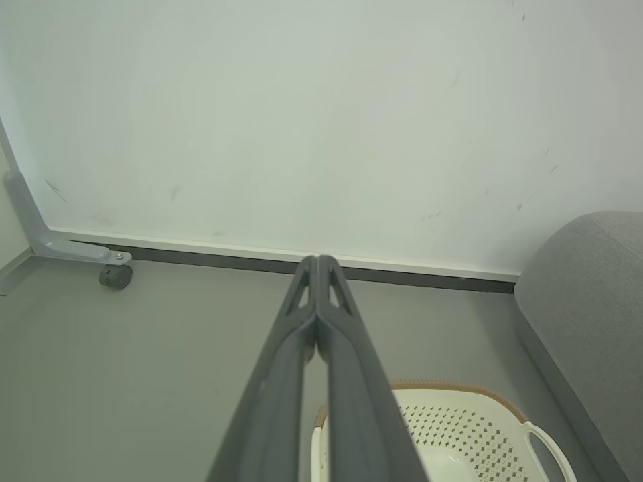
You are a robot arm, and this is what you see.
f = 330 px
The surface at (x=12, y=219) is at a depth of 23.5 inches.
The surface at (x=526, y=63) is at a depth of 22.4 inches.
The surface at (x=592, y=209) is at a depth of 28.4 inches.
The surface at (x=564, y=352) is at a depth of 21.0 inches.
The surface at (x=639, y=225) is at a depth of 20.4 inches.
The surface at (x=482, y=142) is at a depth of 25.2 inches.
